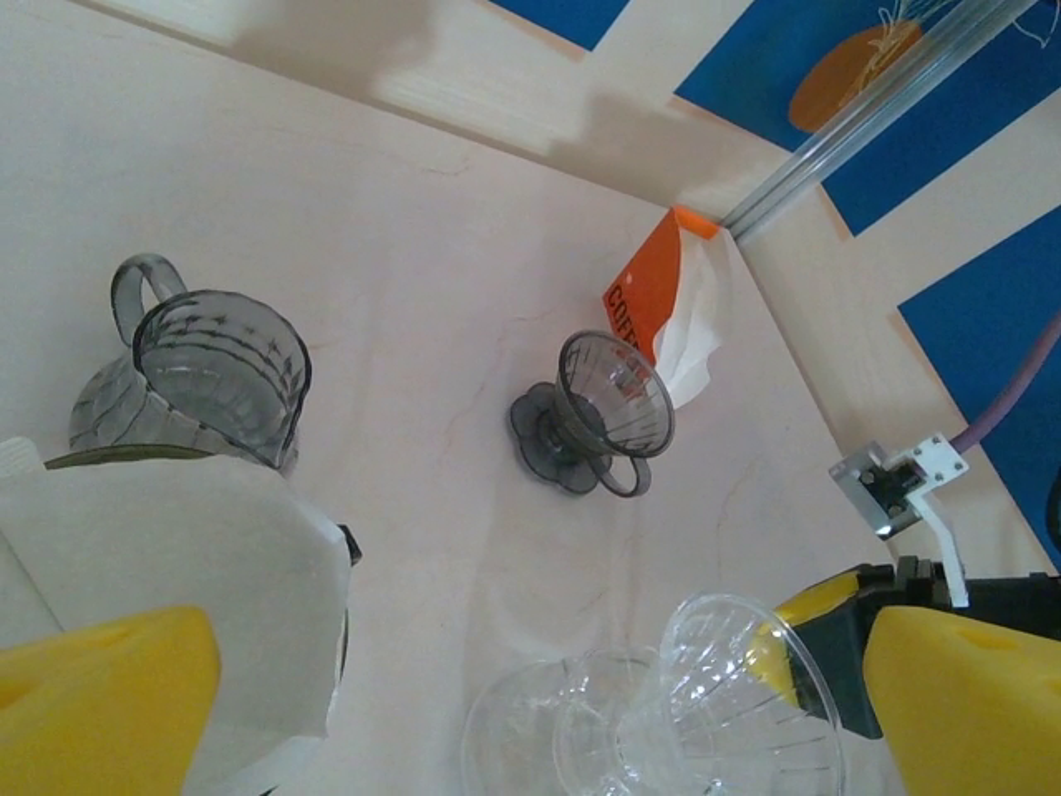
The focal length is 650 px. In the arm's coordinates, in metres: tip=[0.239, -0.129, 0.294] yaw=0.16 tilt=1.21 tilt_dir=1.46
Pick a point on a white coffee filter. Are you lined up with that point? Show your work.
White coffee filter: at (184, 556)
Spot straight below the gripper: (298, 761)
Offset right in the image ≈ -0.041 m
Offset up in the image ≈ 0.054 m
Image right, in the arm's axes = (cos(yaw), sin(yaw)) = (cos(0.16), sin(0.16)) = (0.987, 0.159)
Image up, in the arm's axes = (-sin(yaw), cos(yaw)) = (-0.159, 0.987)
Move = offset right × image right + offset up × image up = -0.041 × (0.987, 0.159) + 0.054 × (-0.159, 0.987) = (-0.049, 0.047) m
New position = tip + move = (0.239, -0.129) + (-0.049, 0.047) = (0.190, -0.082) m
Distance to move = √((-0.049)² + 0.047²) = 0.068 m
Lined up (within 0.02 m)? 0.068 ≥ 0.02, so no
